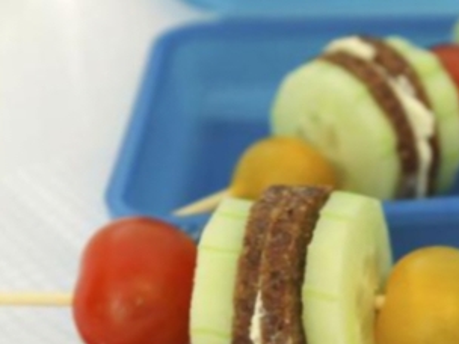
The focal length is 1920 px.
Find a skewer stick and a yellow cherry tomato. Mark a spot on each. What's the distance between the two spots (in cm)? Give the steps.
Skewer stick: at (203, 204), depth ~ 42.6 cm
Yellow cherry tomato: at (441, 316), depth ~ 36.6 cm
Gap across the image ~ 5.7 cm
Depth gap = 42.6 - 36.6 = 6.0 cm
Straight-line distance = sqrt(gap across the image**2 + depth gap**2) = sqrt(5.7**2 + 6.0**2) = 8.3 cm
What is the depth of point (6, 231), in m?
0.458
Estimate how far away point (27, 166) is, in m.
0.491
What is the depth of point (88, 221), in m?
0.462
